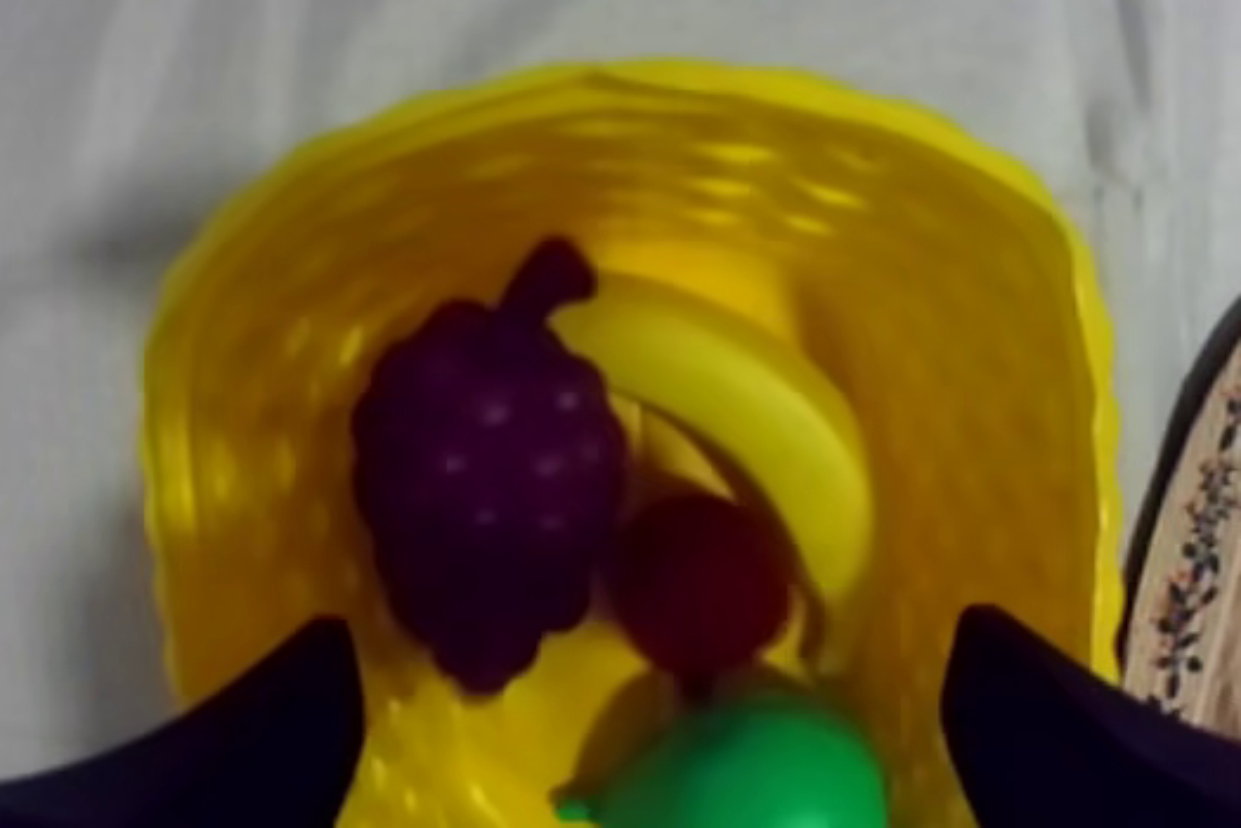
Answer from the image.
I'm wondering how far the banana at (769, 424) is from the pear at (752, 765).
Roughly 90mm
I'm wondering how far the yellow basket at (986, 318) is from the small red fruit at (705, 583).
Roughly 99mm
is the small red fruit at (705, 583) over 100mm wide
No
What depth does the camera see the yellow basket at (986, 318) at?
Roughly 194mm
